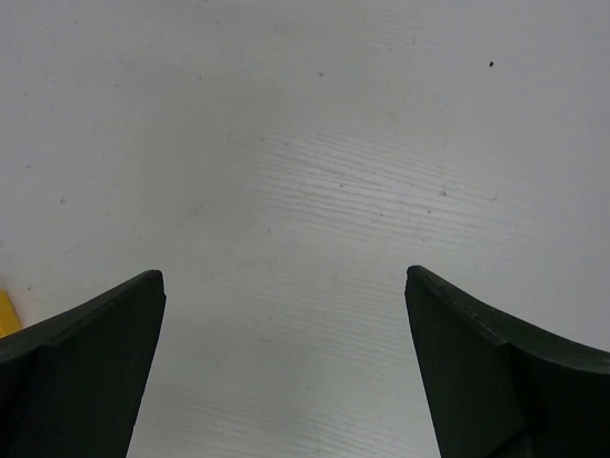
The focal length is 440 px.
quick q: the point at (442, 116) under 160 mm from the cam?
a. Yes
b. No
b.
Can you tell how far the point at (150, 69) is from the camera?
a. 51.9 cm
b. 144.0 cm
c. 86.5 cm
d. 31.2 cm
d.
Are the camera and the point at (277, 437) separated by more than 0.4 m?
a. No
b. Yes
a.
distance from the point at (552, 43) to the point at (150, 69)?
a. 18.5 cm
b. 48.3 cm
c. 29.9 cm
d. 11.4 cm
c.
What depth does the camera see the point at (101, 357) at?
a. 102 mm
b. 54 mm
a.
